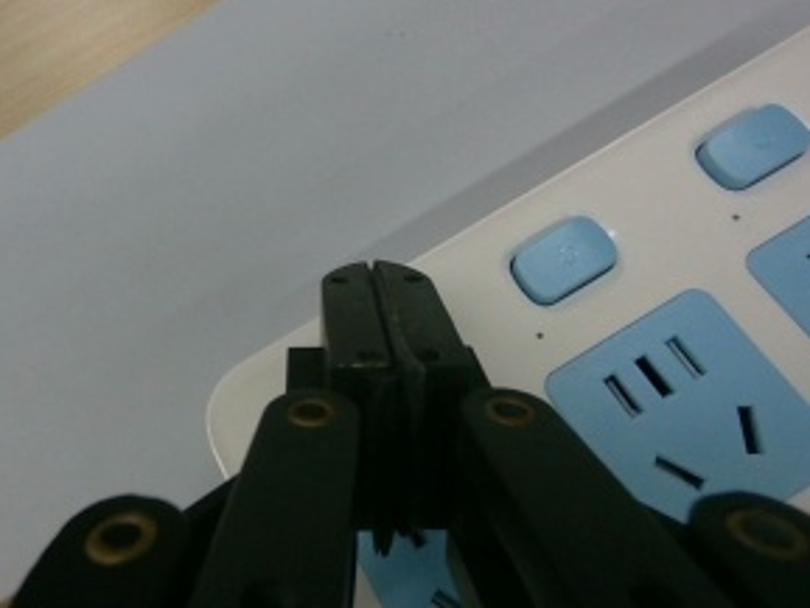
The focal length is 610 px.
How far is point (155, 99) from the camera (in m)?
0.181
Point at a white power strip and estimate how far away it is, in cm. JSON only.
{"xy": [688, 225], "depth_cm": 11.0}
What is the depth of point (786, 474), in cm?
9.5
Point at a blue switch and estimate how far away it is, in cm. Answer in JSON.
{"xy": [766, 138], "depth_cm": 11.1}
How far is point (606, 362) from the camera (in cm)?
10.5
